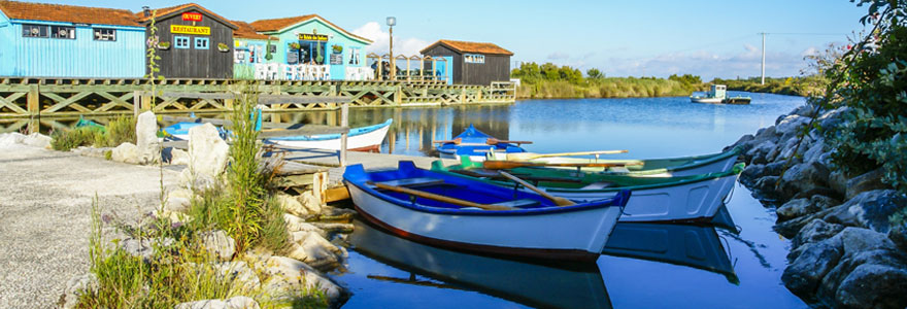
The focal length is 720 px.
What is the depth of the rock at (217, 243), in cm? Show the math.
Edges: (203, 244), (236, 244)
Physical size ≈ 28.8 cm
Apparent size = 236 - 203 = 33 px
Distance from the camera = focal length × physical size / apparent size = 720 × 28.8 / 33 = 628.4 cm
